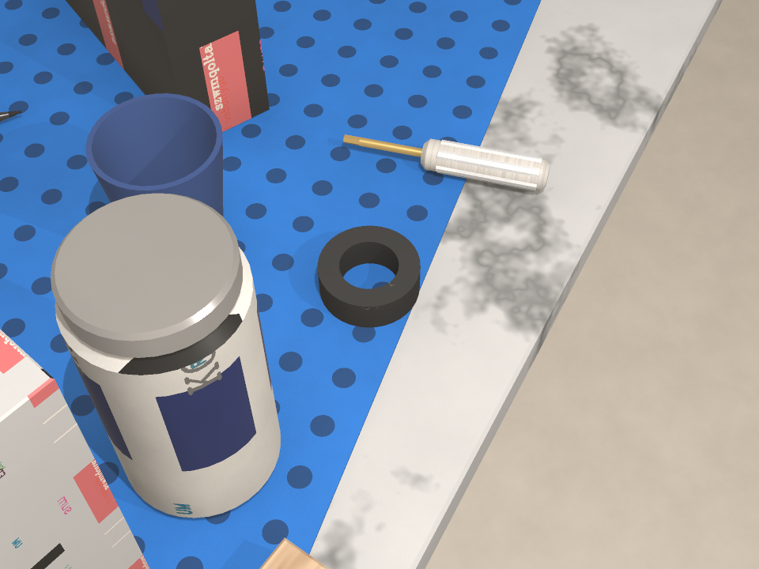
Tell me the distance from the viewpoint to pixel 152,359. Use centimeters. Digits only. -> 37.2
Tell me the distance from the viewpoint to the screwdriver seen at 470,162. Use centimeters. Digits only. -> 59.1
Tell me the distance from the viewpoint to the cup seen at 159,149. Use centimeters. Digits only. -> 55.7
Tell me the distance from the viewpoint to pixel 398,495. Use centimeters. Digits only. -> 48.6
Tell me the distance from the viewpoint to the jar seen at 171,350. Use centimeters. Digits only. -> 36.8
Tell me the distance from the viewpoint to pixel 691,126. Use centimeters. Digits only. -> 153.8
What's the camera's distance to pixel 734,237 (centimeters)? Digits only. -> 140.7
